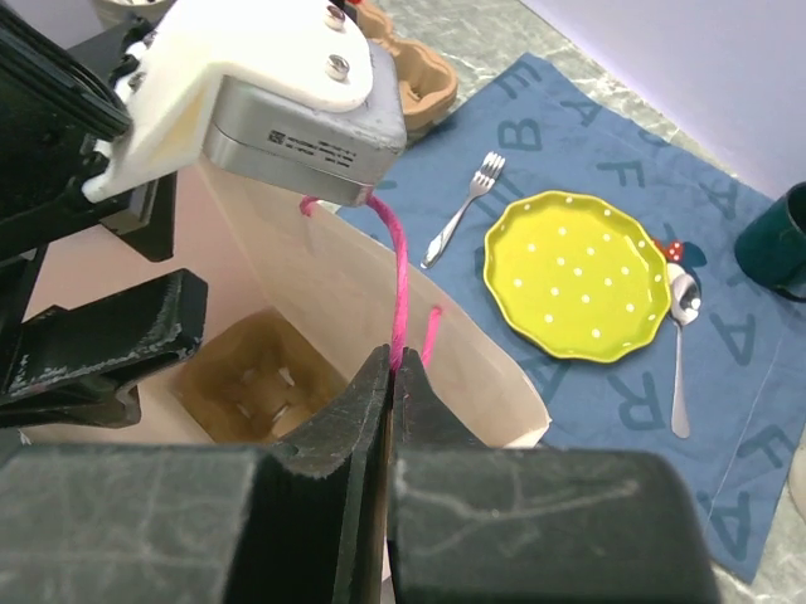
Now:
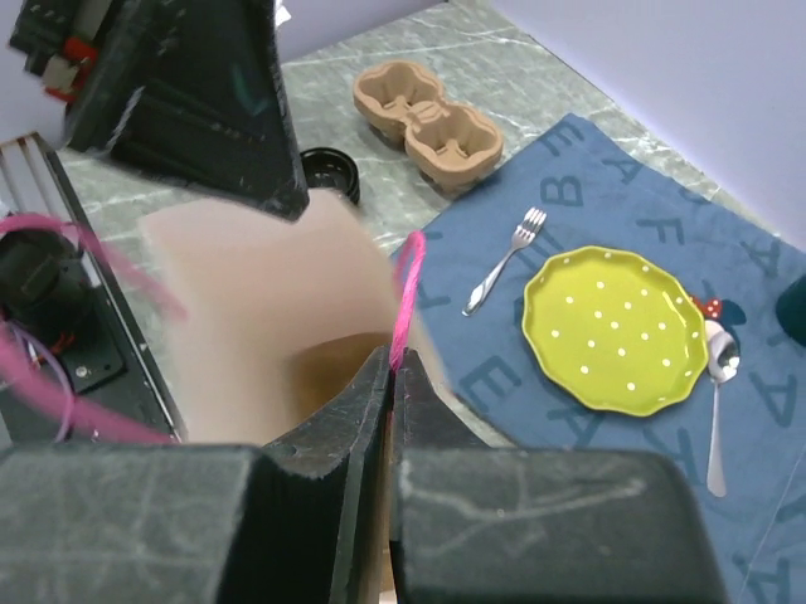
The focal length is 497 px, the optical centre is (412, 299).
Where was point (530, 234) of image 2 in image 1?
[489, 180]
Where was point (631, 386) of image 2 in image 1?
[596, 333]
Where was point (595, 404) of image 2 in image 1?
[560, 353]
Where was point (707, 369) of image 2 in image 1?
[670, 312]
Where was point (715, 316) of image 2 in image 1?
[677, 259]
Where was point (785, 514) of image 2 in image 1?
[745, 449]
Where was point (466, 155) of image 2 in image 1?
[418, 98]
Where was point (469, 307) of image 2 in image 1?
[427, 259]
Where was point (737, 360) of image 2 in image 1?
[698, 302]
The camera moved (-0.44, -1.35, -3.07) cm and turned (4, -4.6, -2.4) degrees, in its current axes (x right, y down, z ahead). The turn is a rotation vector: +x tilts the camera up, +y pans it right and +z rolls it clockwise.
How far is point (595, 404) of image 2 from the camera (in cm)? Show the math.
In image 1: (560, 353)
Lens distortion: small
Corrected for the turn = (560, 353) rotated by (-4, 4.6, 2.4) degrees = (603, 398)
Shift in x = 603 − 595 = 8 px, too small to triangulate
Depth ≈ 48.1 cm
